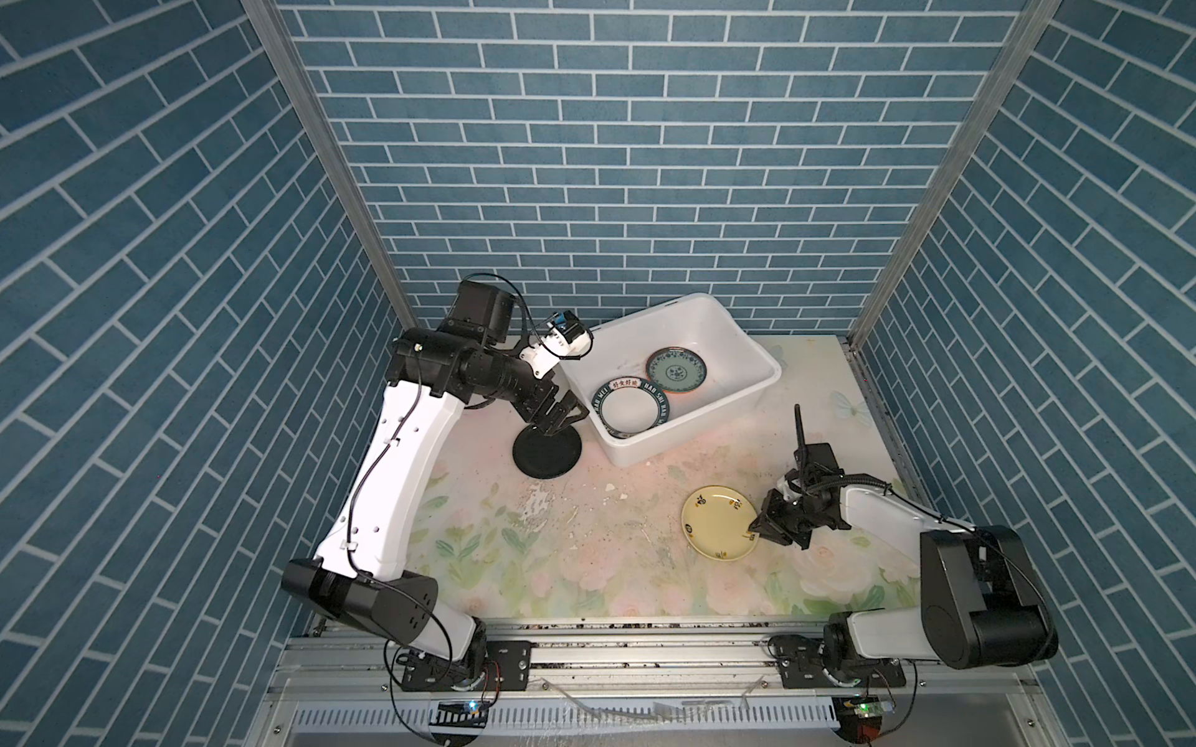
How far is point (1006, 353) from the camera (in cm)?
78.5
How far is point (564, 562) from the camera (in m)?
0.863
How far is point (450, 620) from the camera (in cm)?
58.9
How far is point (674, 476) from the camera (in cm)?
98.1
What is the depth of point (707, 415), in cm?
90.7
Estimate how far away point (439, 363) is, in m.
0.450
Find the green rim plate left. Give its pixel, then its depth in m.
(628, 408), 1.068 m
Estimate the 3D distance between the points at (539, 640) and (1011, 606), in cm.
66.4
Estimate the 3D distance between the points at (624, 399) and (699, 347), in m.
0.274
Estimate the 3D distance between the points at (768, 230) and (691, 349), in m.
0.344
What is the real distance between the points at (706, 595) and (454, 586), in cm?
45.8
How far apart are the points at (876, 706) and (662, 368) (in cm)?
75.8
